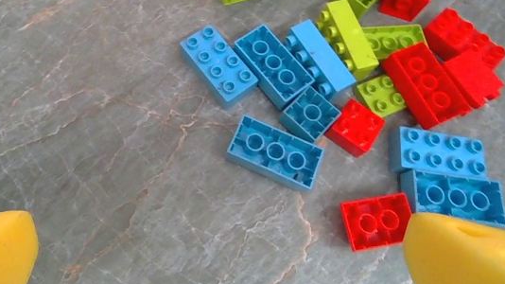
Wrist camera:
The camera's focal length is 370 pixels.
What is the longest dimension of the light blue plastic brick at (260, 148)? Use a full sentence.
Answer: Measured along its longest side, the light blue plastic brick at (260, 148) is about 64 mm.
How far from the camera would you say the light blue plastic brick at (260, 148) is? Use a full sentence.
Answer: The distance from the camera to the light blue plastic brick at (260, 148) is 264 mm.
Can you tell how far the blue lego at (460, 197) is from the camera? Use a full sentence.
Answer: Judging by eye, the blue lego at (460, 197) is 264 mm from the camera.
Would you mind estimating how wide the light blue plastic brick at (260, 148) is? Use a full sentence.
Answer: To grasp the light blue plastic brick at (260, 148), the gripper must open about 34 mm.
